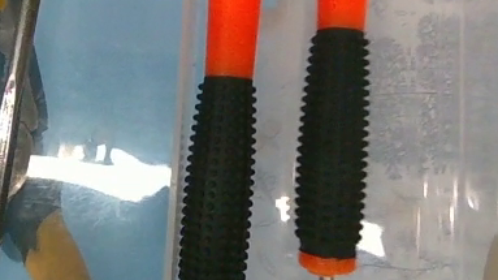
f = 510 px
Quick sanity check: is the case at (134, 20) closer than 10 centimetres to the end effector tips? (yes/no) No
